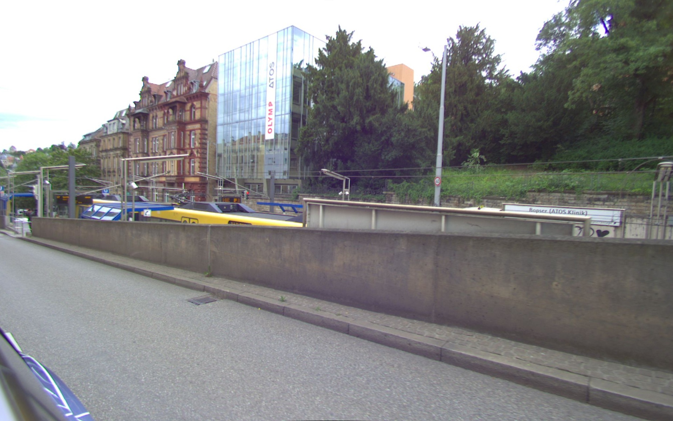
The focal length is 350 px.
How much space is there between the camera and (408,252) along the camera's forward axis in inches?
169

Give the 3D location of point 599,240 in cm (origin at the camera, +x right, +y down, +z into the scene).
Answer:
(236, 27, 307)

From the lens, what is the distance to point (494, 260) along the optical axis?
11.9 feet

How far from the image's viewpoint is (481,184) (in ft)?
76.7

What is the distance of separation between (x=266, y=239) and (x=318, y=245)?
1216 millimetres

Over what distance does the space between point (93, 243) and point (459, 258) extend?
13.3 m

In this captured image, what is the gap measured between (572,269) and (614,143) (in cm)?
2723

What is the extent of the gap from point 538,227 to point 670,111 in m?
39.5

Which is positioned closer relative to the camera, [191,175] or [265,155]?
[265,155]

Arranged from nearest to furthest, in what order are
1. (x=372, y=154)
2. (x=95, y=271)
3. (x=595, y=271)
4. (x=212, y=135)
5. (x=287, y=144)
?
(x=595, y=271) < (x=95, y=271) < (x=372, y=154) < (x=287, y=144) < (x=212, y=135)

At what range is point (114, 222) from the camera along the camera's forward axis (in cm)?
1107

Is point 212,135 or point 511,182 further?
point 212,135

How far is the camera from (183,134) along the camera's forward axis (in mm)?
49001

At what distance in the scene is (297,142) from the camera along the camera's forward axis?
36007mm

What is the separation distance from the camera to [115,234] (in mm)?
11079

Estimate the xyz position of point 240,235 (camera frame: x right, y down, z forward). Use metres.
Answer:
(-1.69, 0.48, 6.56)

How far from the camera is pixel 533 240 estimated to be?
134 inches

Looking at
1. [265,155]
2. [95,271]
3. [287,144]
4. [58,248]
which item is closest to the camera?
[95,271]

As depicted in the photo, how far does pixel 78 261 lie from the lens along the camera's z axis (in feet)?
35.8

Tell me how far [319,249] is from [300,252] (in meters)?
0.43

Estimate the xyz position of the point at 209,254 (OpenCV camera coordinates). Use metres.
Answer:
(-2.53, 0.91, 7.26)

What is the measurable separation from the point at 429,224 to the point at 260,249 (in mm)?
3070

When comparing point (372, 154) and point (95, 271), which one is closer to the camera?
point (95, 271)
